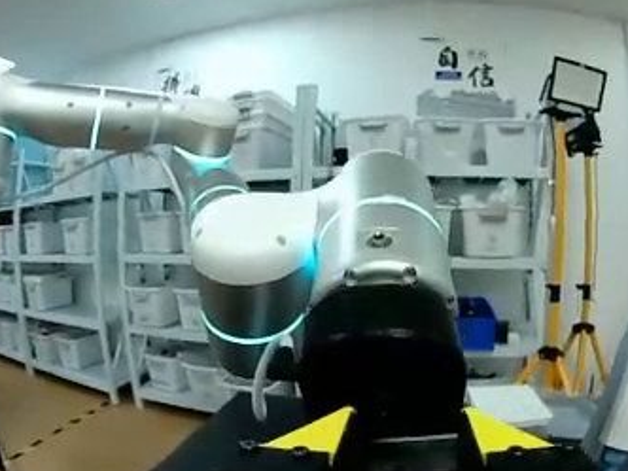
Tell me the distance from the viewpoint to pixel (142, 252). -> Around 7.4ft.
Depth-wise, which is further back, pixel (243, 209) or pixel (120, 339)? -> Pixel (120, 339).
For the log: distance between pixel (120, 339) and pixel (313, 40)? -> Around 7.8ft.
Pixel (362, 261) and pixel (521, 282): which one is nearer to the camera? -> Pixel (362, 261).
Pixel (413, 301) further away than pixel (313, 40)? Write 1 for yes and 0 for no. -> 0
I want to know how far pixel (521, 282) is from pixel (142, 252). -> Around 7.4ft.
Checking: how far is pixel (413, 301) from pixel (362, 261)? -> Around 0.3ft.
